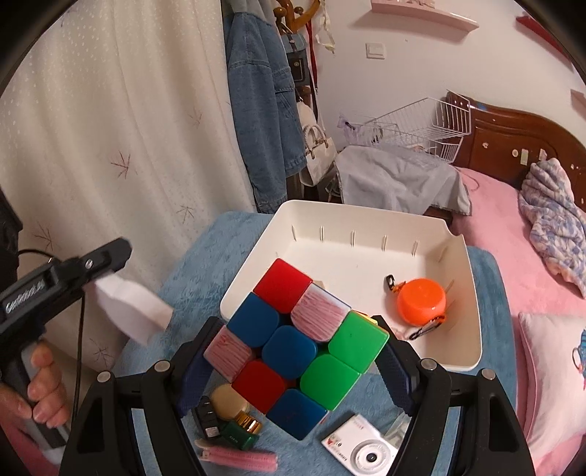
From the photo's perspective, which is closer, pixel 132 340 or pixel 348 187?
pixel 132 340

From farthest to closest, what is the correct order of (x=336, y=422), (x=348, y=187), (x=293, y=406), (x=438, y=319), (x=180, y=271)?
(x=348, y=187) → (x=180, y=271) → (x=438, y=319) → (x=336, y=422) → (x=293, y=406)

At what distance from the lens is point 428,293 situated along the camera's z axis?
0.275 meters

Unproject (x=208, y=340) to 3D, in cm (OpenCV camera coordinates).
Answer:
(-3.9, 3.6, 8.8)

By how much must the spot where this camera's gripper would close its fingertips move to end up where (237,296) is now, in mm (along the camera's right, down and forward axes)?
(-79, 14, 158)

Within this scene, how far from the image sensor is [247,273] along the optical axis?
0.309m

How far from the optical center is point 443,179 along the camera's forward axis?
26.17 inches

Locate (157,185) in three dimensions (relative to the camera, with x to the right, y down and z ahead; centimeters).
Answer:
(-27.4, -14.2, 36.6)

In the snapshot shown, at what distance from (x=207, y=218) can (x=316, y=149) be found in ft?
1.662

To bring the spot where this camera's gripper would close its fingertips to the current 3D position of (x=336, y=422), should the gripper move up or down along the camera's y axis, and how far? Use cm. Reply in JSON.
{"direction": "down", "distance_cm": 16.3}

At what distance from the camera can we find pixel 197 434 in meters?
0.212

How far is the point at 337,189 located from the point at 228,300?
28.49 inches

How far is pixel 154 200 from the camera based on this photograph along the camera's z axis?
0.371 metres

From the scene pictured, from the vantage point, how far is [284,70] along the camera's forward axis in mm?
520

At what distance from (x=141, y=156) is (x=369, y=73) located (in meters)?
1.054

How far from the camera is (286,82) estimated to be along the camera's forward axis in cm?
54.3

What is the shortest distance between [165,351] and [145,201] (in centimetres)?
28.1

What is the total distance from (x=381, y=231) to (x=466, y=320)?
0.211m

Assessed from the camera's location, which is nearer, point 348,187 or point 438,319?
point 438,319

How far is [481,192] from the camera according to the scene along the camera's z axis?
0.687 metres

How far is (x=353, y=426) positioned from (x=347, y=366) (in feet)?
0.666

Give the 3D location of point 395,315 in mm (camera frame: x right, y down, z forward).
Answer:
(148, 86, 308)

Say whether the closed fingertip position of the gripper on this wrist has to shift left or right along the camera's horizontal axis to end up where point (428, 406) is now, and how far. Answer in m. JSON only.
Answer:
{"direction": "right", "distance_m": 0.039}

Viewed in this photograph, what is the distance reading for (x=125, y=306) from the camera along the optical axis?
0.410 feet

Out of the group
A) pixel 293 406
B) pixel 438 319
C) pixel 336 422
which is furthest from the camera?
pixel 438 319

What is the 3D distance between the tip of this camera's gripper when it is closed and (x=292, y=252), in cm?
29.8

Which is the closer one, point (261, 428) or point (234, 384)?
point (234, 384)
